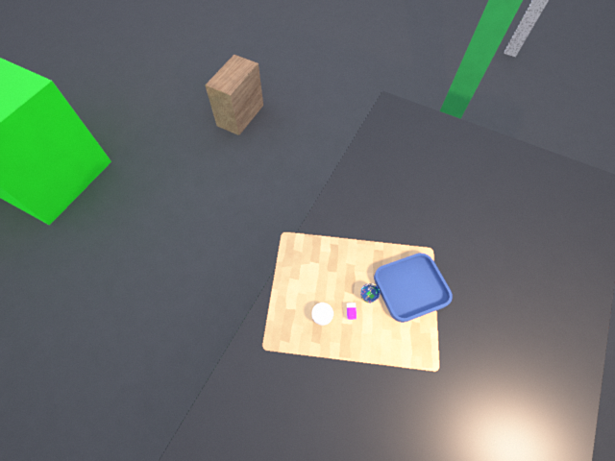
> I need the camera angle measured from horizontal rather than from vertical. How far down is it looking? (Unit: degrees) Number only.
62
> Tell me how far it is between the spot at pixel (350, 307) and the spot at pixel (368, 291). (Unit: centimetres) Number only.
7
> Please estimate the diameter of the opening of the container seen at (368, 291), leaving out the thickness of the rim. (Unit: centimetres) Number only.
5
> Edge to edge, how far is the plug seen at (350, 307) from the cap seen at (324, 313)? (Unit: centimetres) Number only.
4
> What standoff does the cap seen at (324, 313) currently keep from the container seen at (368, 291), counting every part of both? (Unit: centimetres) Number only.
9
